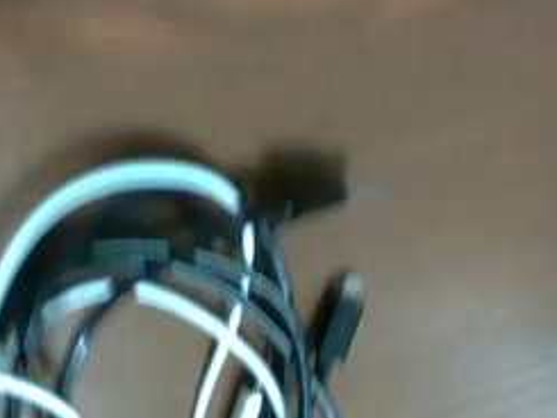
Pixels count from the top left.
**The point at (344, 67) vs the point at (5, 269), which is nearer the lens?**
point at (5, 269)

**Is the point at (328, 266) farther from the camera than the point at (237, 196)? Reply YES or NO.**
YES

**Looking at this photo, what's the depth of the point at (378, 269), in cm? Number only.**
25.8

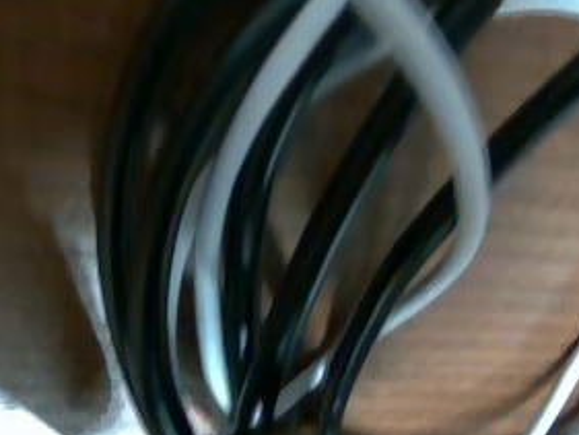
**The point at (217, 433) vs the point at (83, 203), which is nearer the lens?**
point at (83, 203)

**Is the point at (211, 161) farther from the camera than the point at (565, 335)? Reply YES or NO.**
NO

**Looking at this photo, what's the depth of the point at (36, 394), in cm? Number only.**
9.2

